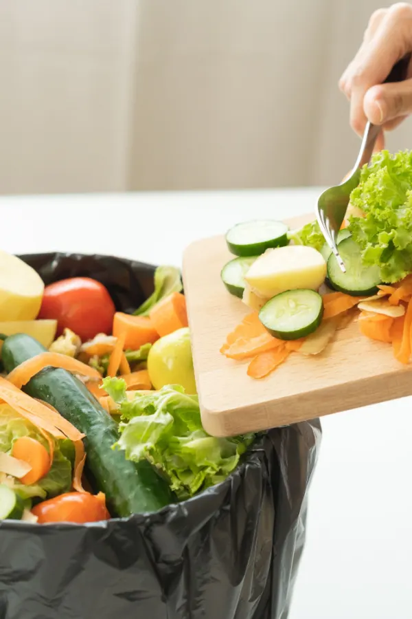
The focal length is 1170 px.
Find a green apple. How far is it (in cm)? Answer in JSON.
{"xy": [172, 362], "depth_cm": 104.7}
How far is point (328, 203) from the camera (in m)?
1.018
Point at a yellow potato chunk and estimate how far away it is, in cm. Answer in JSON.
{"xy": [286, 270], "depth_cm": 96.4}
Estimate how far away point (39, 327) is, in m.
1.133
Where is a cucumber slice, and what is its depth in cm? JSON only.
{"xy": [292, 313], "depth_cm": 92.6}
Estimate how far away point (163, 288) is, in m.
1.182
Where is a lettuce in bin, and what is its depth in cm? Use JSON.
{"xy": [174, 438], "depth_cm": 91.9}
